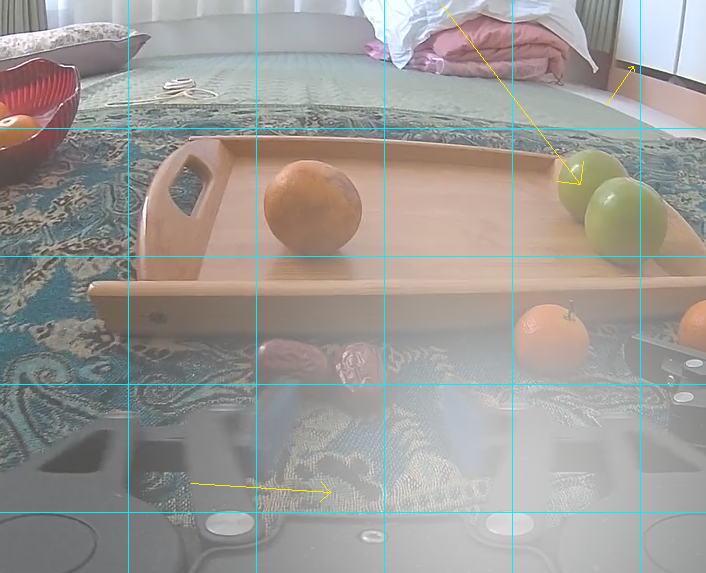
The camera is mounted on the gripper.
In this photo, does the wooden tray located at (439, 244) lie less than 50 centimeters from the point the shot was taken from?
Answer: Yes.
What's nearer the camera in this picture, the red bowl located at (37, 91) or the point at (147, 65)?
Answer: red bowl located at (37, 91)
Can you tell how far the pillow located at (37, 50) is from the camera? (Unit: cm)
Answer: 96.5
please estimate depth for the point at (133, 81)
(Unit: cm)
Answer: 94.9
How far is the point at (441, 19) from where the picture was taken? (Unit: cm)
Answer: 124.5
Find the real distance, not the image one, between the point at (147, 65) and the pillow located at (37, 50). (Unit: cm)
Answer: 35.8
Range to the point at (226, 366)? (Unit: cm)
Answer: 18.9
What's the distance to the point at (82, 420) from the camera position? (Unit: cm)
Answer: 15.2
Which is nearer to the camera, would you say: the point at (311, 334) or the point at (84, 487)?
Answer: point at (84, 487)
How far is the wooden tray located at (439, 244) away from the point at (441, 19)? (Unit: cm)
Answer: 124.6
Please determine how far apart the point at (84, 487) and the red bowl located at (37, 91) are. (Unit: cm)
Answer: 58.0
